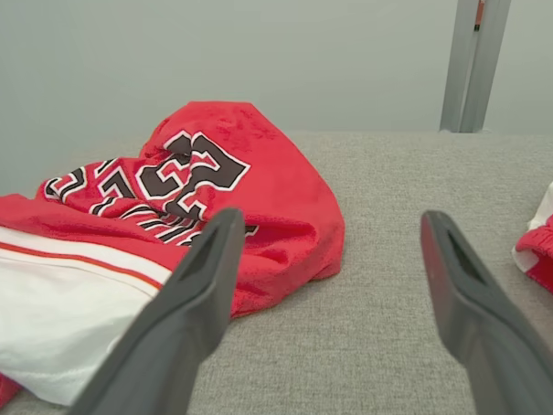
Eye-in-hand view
[request] Next: the point at (415, 20) or the jersey @ (144, 252), which is closer to the camera?
[reply] The jersey @ (144, 252).
[request] How far is the jersey @ (144, 252) from the point at (380, 307)?
[reply] Approx. 0.135 metres.
[request] Could you work out the distance between the point at (92, 260) and the point at (415, 20)?
[reply] Approx. 0.596 metres.
[request] distance from camera to the point at (92, 260)?
[reply] Approx. 0.255 metres.
[request] Which one is closer up, the point at (380, 307) or the point at (42, 88)?
[reply] The point at (380, 307).
